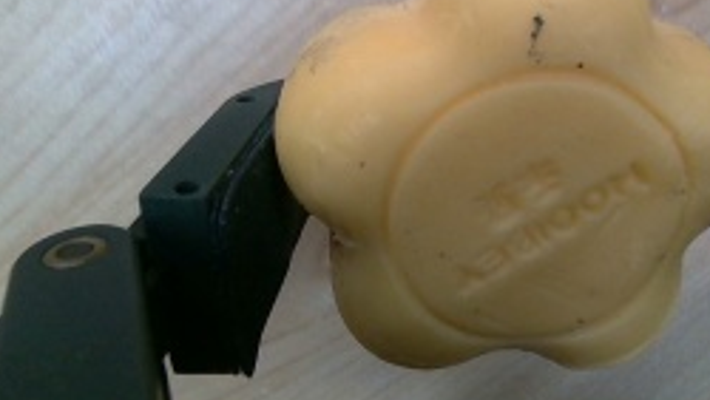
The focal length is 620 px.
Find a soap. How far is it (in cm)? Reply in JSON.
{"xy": [523, 134], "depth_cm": 6.4}
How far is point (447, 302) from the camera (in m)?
0.070
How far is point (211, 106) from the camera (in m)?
0.124
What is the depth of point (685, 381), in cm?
14.0
